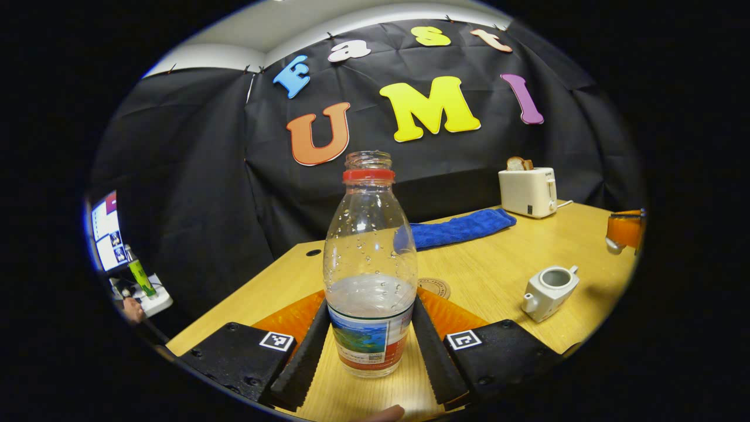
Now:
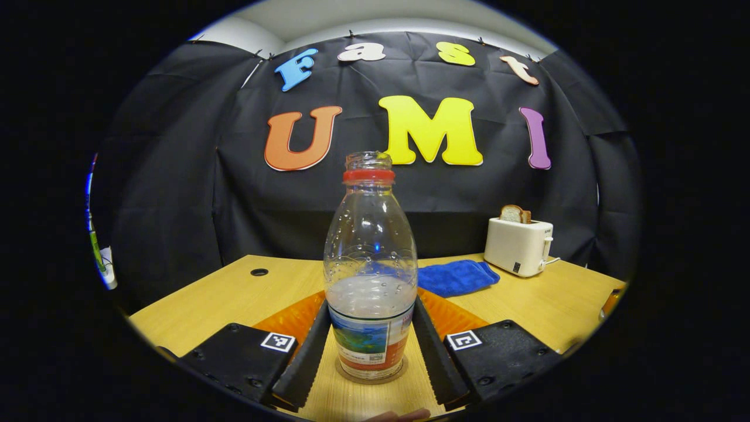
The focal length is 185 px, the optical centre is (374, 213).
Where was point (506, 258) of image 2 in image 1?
[519, 203]
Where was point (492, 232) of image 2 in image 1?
[503, 183]
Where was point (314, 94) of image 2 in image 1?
[320, 96]
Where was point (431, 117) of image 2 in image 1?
[427, 96]
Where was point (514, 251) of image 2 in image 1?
[524, 196]
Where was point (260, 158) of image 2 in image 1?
[290, 159]
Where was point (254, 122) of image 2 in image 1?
[272, 130]
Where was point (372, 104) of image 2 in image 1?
[374, 94]
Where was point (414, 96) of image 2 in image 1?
[408, 81]
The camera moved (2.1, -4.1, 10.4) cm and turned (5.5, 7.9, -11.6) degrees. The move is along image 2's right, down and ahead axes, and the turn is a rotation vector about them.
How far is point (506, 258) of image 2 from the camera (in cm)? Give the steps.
Same point in image 1: (519, 203)
Lens distortion: too large to triangulate
Estimated depth ≈ 40.1 cm
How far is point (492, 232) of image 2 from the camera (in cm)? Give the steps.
Same point in image 1: (503, 183)
Lens distortion: too large to triangulate
Estimated depth ≈ 47.6 cm
